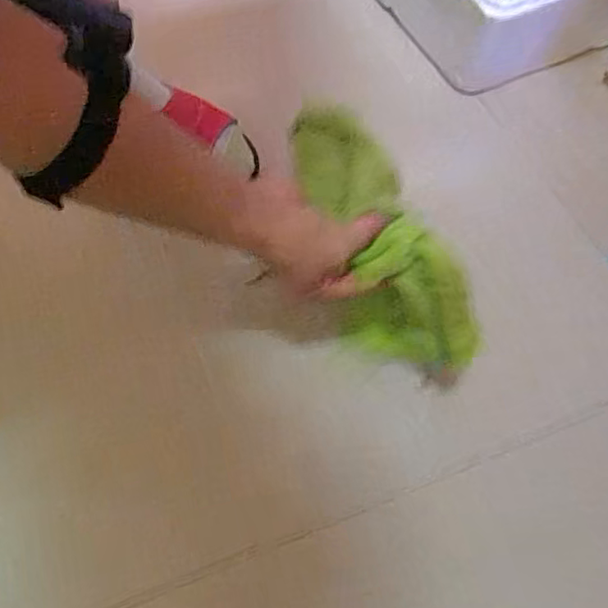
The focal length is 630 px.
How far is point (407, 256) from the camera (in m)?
0.431
